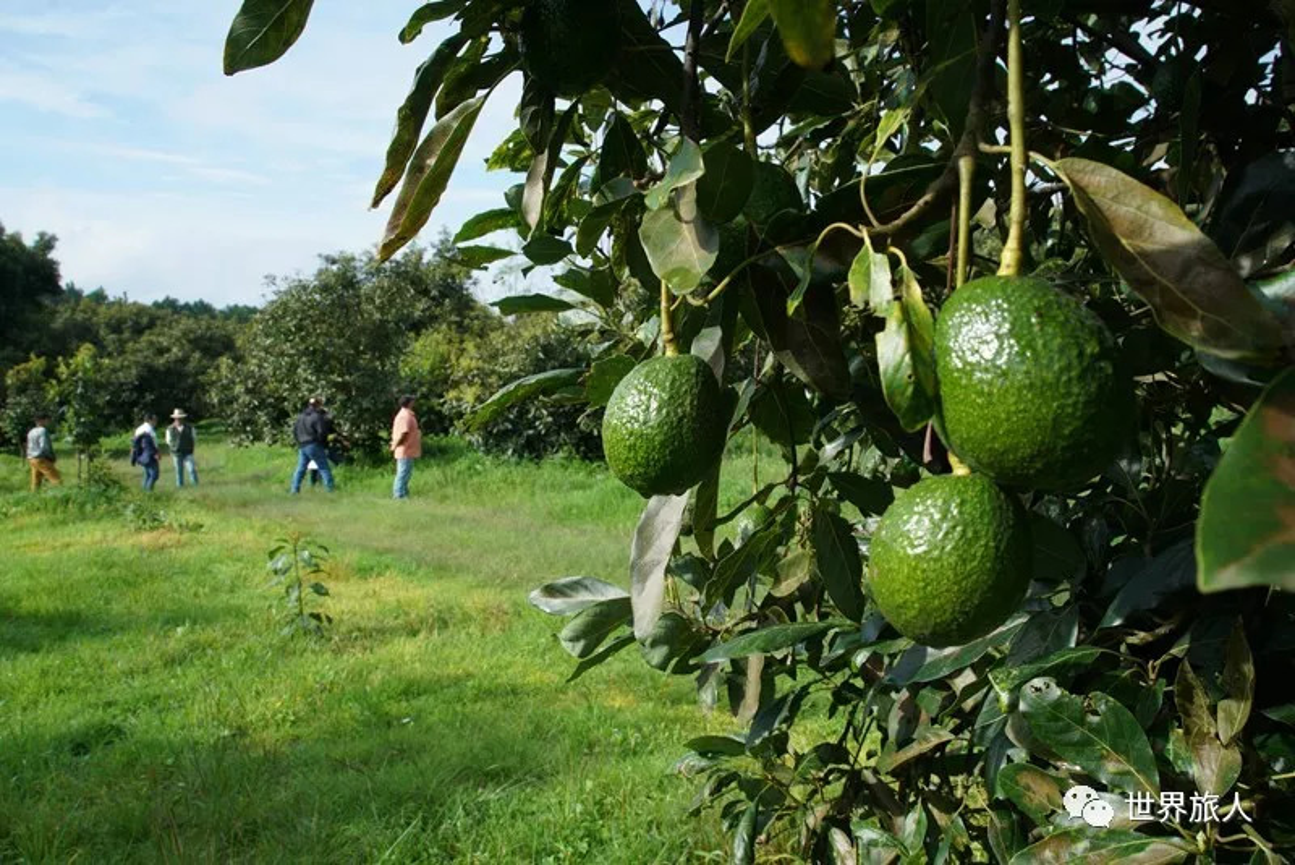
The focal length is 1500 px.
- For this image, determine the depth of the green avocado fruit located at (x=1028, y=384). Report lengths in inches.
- ~25.2 in
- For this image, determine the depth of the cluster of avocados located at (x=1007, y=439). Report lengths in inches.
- ~25.4 in
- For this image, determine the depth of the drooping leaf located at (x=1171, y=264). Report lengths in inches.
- ~23.6 in
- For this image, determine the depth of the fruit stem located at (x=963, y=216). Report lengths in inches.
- ~25.6 in
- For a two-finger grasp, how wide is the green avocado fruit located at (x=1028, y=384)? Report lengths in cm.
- ~8.4 cm
